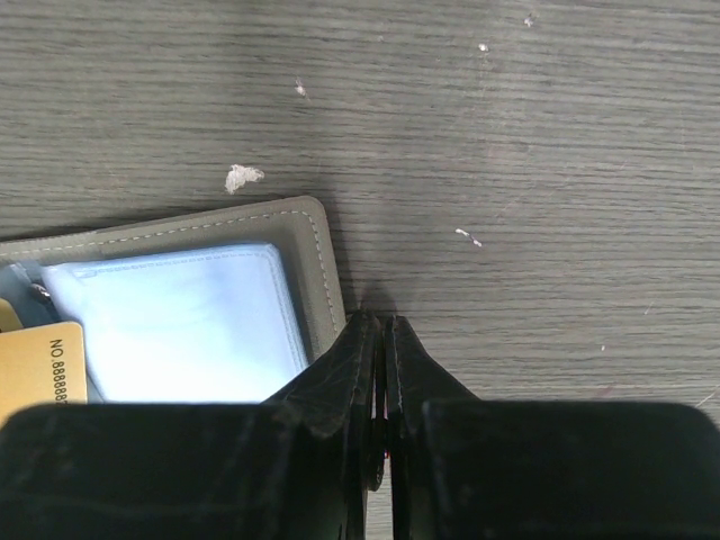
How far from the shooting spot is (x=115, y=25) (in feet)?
0.357

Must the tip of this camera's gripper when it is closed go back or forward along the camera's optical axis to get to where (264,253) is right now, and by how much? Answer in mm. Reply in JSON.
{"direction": "back", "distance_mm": 22}

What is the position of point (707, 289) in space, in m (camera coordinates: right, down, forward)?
(0.118, 0.007, 0.157)

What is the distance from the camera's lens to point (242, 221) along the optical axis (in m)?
0.130

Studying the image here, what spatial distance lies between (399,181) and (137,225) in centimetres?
7.0

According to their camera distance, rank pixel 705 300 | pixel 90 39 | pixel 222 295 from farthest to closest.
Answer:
1. pixel 705 300
2. pixel 222 295
3. pixel 90 39

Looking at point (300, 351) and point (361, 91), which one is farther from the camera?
point (300, 351)

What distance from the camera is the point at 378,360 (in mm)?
109

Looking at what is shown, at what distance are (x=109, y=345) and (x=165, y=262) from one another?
32mm

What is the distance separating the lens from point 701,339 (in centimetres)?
16.8

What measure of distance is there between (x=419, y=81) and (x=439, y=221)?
0.038m

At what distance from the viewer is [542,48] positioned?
0.116m

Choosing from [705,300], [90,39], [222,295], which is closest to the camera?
[90,39]

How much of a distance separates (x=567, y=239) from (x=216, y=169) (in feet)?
0.335

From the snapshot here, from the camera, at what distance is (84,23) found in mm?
108

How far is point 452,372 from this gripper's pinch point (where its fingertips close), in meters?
0.037

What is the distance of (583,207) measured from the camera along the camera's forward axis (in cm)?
13.8

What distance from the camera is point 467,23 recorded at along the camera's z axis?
0.112m

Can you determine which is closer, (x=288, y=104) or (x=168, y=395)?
(x=288, y=104)

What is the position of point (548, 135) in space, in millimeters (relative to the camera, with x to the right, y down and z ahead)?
(50, -36, 127)

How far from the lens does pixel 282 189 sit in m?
0.130

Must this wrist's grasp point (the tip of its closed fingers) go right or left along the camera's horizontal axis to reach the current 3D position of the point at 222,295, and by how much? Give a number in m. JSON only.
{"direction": "left", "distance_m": 0.043}

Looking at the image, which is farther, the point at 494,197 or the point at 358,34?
the point at 494,197

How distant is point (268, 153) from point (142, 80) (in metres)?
0.032

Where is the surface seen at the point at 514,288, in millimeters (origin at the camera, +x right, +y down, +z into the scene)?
(49, 6, 151)

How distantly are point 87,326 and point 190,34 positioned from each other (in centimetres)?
8.0

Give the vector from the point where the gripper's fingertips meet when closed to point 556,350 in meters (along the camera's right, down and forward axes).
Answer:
(0.062, 0.011, 0.016)
